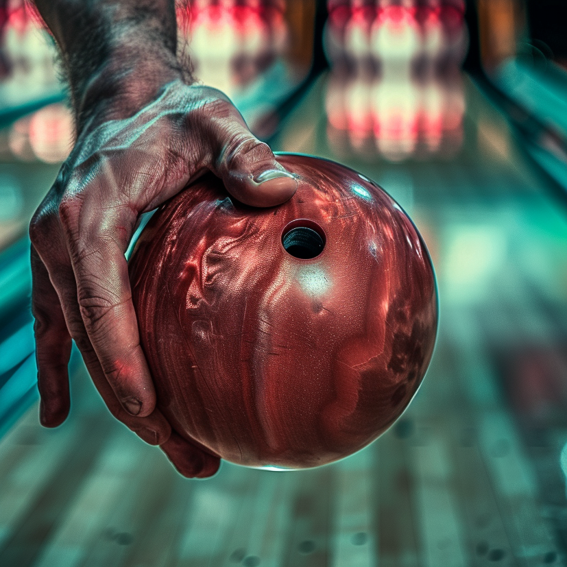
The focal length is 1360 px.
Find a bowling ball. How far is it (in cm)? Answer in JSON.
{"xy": [284, 317], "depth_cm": 93.1}
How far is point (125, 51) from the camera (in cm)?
106.3
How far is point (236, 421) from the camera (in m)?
0.957
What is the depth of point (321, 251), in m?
0.961
